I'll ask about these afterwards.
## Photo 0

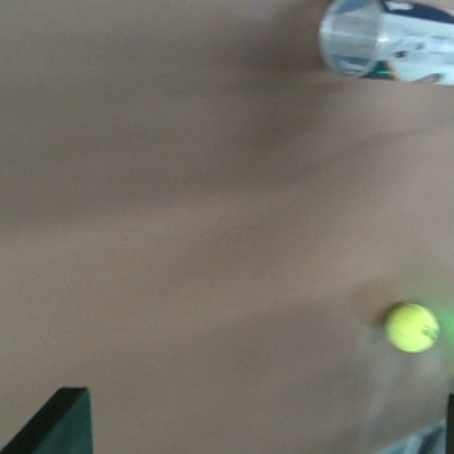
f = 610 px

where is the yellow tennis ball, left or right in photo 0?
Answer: right
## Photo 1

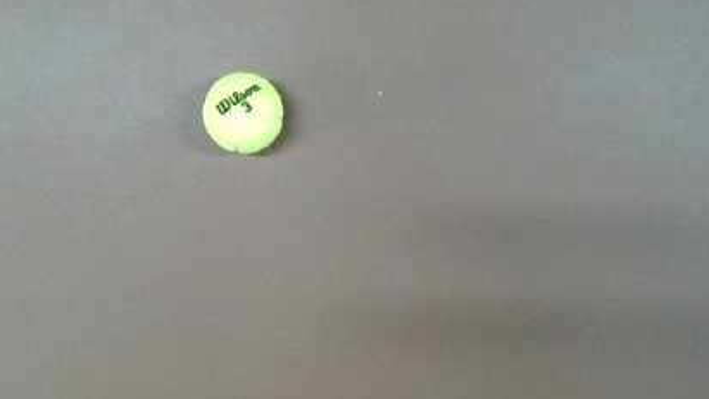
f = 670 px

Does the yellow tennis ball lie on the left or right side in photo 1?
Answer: left
